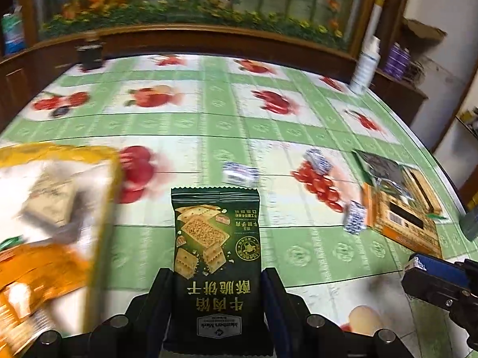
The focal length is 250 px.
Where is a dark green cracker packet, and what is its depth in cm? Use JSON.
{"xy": [218, 311], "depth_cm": 10.8}
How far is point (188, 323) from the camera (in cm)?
10.5
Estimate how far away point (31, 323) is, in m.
0.119
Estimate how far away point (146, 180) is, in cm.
24.0
